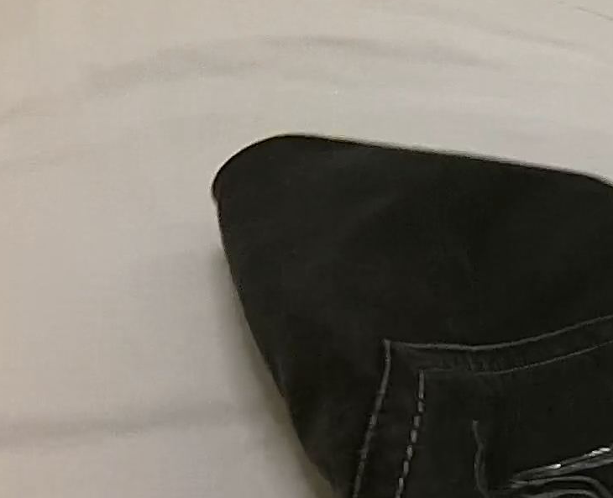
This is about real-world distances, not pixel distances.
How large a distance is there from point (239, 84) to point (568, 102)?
0.16 meters

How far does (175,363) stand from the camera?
0.15 metres

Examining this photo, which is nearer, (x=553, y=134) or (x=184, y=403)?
(x=184, y=403)

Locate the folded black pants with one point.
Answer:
(521, 328)

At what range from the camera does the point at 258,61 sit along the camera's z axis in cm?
24.5

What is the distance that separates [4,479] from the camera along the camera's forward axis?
0.13 m

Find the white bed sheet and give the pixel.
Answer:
(20, 228)

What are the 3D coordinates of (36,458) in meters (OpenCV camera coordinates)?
(-0.087, 0.056, 0.135)

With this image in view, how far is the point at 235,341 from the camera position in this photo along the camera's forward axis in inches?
6.19

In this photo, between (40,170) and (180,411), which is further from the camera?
(40,170)

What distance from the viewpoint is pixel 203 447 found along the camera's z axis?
138mm

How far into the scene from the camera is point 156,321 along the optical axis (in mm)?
160

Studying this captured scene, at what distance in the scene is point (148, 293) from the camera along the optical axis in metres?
0.17

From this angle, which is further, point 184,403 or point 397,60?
point 397,60

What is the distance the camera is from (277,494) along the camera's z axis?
5.13 inches

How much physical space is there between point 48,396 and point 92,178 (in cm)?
8.9

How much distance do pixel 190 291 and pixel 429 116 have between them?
0.13 m

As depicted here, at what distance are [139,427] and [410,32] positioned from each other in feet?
0.77

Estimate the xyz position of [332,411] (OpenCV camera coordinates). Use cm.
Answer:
(0.6, 3.9, 11.9)
